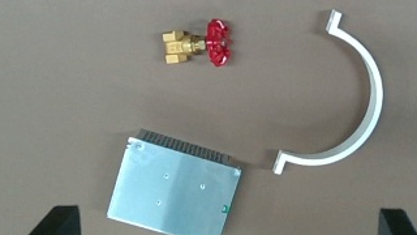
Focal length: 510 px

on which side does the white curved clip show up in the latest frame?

right

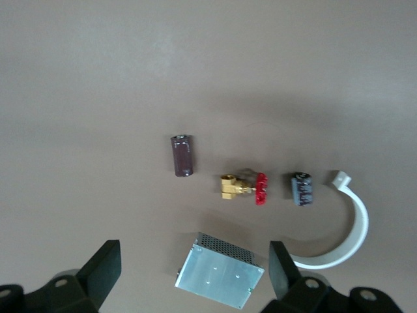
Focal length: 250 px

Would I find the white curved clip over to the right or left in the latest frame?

right

